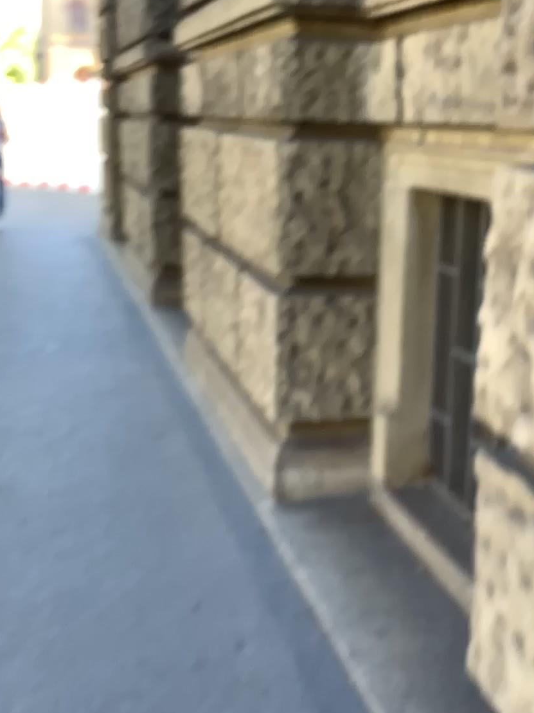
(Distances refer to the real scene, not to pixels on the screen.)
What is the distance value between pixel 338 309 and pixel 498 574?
73.5 inches

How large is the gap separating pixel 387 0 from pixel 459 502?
5.01 feet

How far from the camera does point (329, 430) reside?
3668 mm

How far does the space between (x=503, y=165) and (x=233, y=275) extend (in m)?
1.83

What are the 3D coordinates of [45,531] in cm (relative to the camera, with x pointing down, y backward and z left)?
(58, -353, 74)

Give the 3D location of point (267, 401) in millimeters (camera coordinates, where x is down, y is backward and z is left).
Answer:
(159, -3737, -1)

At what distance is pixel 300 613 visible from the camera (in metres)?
2.92

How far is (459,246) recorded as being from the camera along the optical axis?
3256mm

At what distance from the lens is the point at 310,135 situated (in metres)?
3.40

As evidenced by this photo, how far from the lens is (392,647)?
2.68m

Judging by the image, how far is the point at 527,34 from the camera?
1.62m

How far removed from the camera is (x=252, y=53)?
3.81 metres

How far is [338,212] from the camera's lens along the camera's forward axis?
3.49 metres

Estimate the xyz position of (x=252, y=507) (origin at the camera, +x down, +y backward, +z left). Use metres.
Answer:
(0.53, -3.71, 0.05)

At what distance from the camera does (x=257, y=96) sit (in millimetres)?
3822
